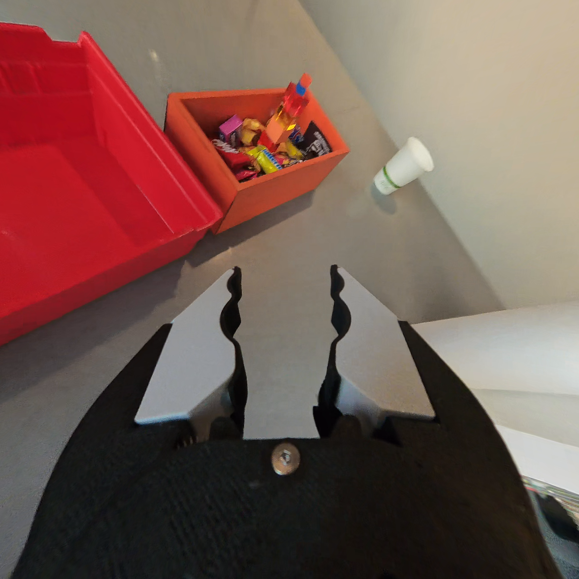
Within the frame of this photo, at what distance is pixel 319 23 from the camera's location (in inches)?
71.78

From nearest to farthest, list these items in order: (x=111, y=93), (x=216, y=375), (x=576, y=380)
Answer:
(x=216, y=375) → (x=576, y=380) → (x=111, y=93)

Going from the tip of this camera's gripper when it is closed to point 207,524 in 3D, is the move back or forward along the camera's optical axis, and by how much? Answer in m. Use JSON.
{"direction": "back", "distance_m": 0.111}

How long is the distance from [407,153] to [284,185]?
361 mm

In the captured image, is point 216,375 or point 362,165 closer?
point 216,375

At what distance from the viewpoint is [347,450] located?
51 millimetres

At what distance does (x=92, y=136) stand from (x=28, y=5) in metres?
0.196

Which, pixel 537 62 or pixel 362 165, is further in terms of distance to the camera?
pixel 537 62

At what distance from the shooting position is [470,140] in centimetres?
167.7

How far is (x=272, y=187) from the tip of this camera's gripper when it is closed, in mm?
216

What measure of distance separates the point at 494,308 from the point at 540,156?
147.8 centimetres

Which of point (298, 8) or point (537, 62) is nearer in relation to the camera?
point (298, 8)

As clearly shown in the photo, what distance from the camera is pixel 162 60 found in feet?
1.294

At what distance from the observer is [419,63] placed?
162.0 cm

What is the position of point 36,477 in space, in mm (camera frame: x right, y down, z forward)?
(-209, 156, 201)

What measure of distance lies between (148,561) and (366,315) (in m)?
0.084

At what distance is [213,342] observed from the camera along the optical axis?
3.28 inches

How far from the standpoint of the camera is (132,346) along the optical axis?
26.1 centimetres

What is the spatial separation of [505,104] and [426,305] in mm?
1791

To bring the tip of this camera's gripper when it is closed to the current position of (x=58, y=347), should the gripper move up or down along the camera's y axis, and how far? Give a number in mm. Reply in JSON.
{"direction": "down", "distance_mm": 69}

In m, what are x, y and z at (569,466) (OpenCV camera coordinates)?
(0.205, 0.130, 0.178)

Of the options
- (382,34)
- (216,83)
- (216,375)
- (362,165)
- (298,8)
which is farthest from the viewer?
(382,34)

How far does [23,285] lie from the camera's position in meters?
0.230

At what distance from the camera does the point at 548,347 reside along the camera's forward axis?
208 mm

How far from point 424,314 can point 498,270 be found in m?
2.025

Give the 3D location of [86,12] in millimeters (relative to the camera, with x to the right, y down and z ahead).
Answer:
(-293, -400, 351)

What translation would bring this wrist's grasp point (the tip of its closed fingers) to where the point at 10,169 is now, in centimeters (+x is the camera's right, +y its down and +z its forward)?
(-28.6, -11.1, 9.8)
